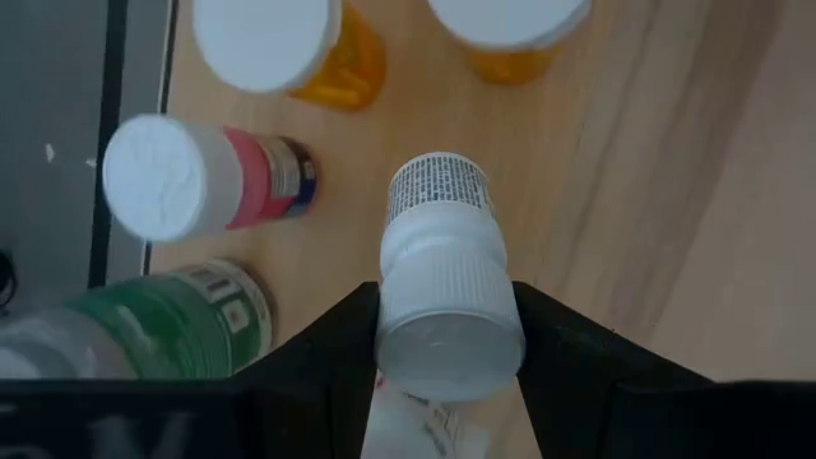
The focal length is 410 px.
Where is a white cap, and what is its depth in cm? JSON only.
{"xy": [268, 38], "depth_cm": 11.7}
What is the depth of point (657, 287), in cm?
20.5
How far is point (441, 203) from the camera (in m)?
0.11
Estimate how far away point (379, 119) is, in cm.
18.1
